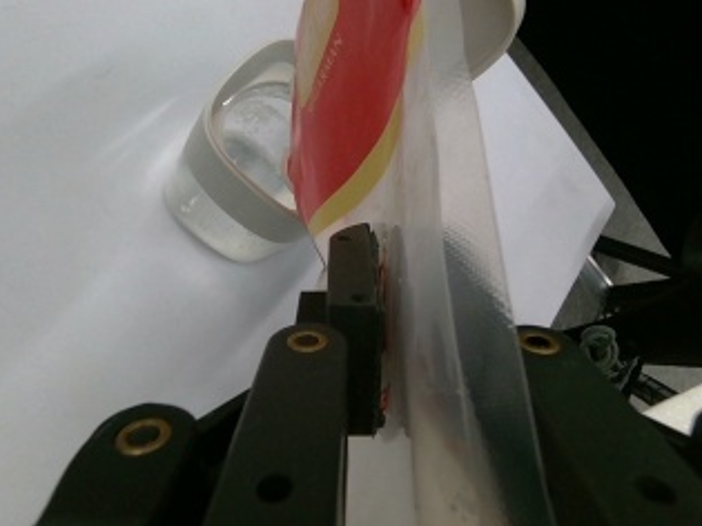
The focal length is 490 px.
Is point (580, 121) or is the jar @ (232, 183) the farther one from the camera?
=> point (580, 121)
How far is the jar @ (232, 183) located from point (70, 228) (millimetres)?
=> 112 mm
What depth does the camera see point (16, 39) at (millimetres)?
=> 248 mm
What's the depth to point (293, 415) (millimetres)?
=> 62 mm
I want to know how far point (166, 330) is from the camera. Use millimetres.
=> 262 mm
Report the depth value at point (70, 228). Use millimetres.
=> 247 mm
